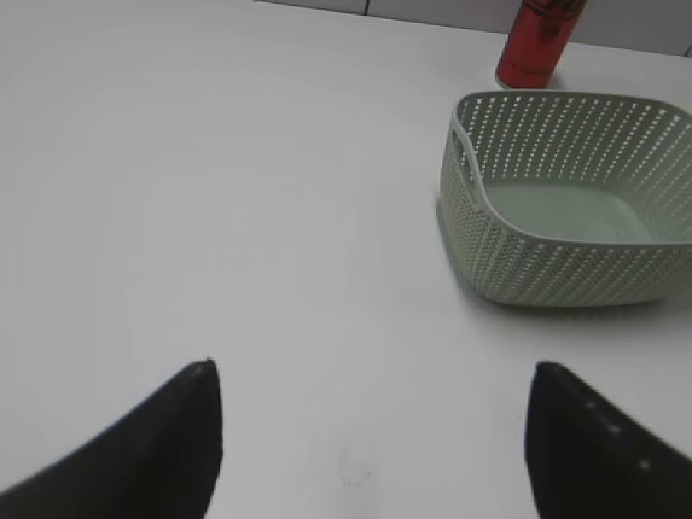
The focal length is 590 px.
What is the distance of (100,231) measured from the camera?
0.439 metres

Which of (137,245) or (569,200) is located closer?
(137,245)

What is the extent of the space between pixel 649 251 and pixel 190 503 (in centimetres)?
33.2

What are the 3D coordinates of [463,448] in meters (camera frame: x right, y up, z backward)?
(0.072, -0.115, -0.363)

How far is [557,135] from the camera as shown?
483 millimetres

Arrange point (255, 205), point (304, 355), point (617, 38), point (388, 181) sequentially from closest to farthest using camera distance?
point (304, 355) < point (255, 205) < point (388, 181) < point (617, 38)

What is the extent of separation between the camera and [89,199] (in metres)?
0.457

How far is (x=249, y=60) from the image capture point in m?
0.595

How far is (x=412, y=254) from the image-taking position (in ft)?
1.497

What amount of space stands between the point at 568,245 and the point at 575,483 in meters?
0.272

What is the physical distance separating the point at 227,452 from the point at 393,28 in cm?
50.6

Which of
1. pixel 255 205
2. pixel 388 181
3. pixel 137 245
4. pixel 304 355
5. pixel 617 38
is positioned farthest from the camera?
pixel 617 38

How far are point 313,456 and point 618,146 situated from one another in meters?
0.353

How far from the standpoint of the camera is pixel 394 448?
358mm

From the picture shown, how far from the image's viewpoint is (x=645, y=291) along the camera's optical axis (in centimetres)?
40.7

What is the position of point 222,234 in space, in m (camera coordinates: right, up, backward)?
(-0.093, 0.019, -0.449)

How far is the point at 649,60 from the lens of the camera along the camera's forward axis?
0.694 m

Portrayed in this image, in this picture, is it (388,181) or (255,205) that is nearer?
(255,205)

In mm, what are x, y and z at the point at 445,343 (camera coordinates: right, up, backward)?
(68, -58, -408)

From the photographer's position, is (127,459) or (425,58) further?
(425,58)

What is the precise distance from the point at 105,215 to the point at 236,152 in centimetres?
11.9

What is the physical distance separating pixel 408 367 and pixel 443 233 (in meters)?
0.128

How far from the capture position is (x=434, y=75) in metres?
0.617
